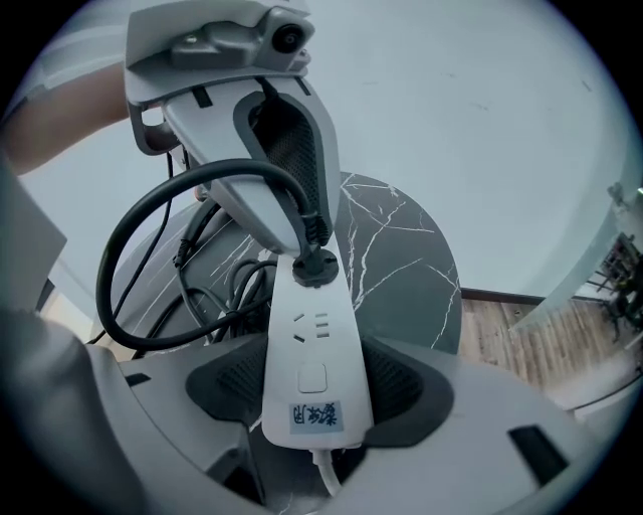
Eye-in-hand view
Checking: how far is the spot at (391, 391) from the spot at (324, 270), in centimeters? About 8.0 cm, straight-line.
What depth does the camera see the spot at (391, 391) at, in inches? Approximately 2.0 in.
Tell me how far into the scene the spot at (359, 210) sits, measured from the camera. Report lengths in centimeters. It's about 24.0 cm away.
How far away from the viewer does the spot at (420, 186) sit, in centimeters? It's roughly 49.2 cm from the lens.
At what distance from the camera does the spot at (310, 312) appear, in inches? The spot at (310, 312) sits about 3.8 in away.
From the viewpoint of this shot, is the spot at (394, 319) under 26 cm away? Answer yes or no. Yes
